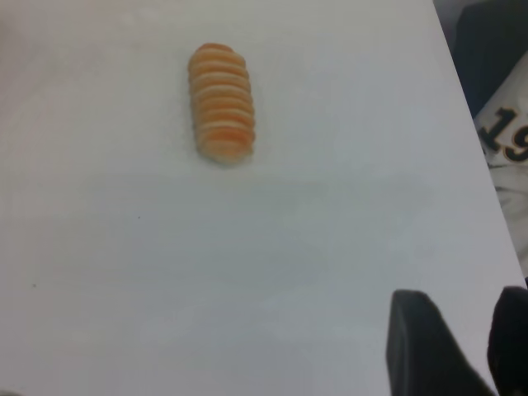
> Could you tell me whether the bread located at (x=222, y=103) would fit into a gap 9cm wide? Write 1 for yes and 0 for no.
1
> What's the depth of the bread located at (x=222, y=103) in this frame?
Roughly 19.4in
